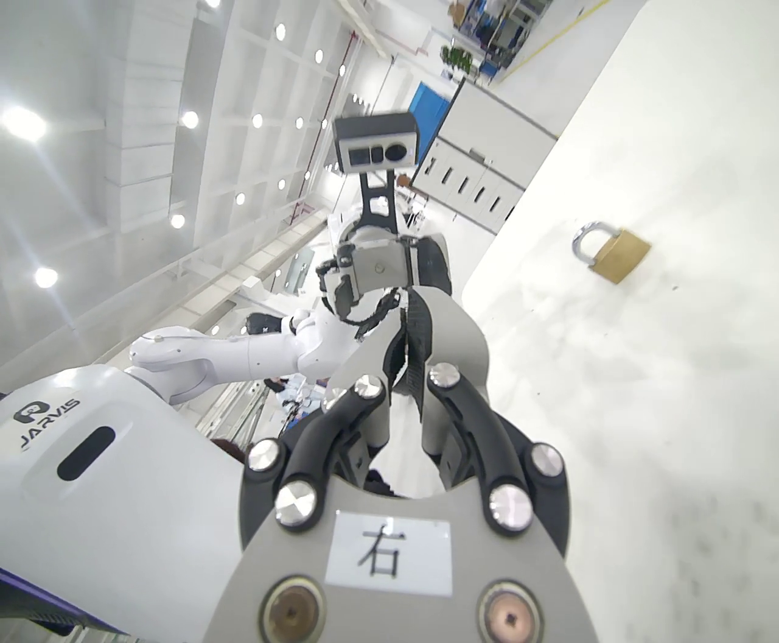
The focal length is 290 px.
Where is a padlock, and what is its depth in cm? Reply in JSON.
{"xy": [611, 252], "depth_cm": 25.5}
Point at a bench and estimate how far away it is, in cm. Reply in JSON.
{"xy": [669, 397], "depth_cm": 18.6}
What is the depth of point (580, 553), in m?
0.19
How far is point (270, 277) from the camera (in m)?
6.31
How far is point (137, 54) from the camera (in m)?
2.27
